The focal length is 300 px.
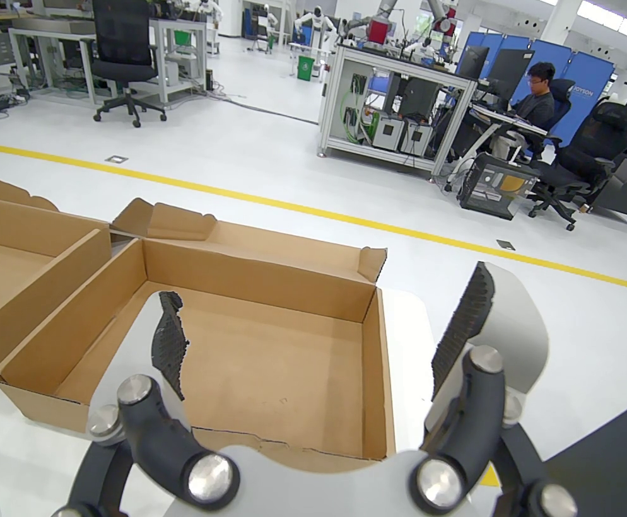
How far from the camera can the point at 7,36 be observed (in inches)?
115.63

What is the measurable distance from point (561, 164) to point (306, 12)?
18.283 feet

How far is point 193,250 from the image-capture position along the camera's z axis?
0.40 metres

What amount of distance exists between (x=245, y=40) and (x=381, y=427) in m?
7.68

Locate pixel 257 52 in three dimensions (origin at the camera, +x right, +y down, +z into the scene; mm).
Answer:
(-1126, -4008, 6019)

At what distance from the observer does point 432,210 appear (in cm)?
228.4

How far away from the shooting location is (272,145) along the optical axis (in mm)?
2774

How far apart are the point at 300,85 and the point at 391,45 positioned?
8.842ft

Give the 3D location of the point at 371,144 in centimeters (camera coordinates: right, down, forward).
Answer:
(48.3, -100.8, 268.4)

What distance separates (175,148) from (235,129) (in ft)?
2.32

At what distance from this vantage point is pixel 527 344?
0.08 metres

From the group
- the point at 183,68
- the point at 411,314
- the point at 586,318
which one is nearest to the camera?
the point at 411,314

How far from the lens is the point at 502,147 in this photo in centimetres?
247.9

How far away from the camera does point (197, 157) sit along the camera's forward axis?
2.37m

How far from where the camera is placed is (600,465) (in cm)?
56.7

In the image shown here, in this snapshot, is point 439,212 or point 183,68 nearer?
point 439,212

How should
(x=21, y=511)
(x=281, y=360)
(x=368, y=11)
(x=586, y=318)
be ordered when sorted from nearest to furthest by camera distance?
(x=21, y=511) < (x=281, y=360) < (x=586, y=318) < (x=368, y=11)

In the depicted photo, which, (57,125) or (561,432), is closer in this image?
(561,432)

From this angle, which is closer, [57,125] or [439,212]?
[439,212]

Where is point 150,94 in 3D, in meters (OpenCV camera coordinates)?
(-1.642, -1.635, 3.103)

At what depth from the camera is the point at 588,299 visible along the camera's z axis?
5.734ft

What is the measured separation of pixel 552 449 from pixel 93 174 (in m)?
2.80

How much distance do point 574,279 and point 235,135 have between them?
2944 millimetres
